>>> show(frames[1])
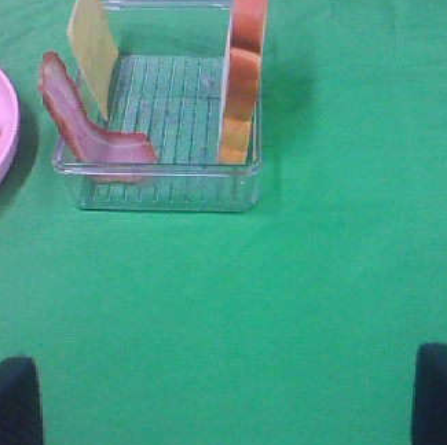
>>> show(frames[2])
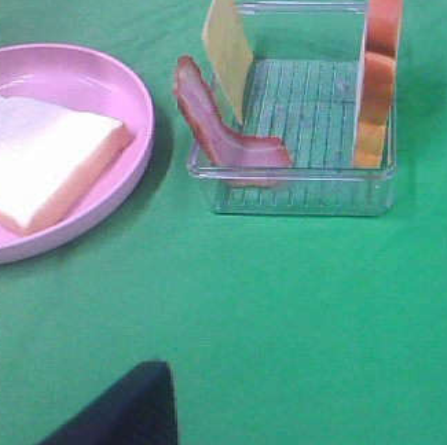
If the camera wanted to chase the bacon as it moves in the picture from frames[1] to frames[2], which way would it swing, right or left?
right
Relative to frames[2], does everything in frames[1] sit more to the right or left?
left
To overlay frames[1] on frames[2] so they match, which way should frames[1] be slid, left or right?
right
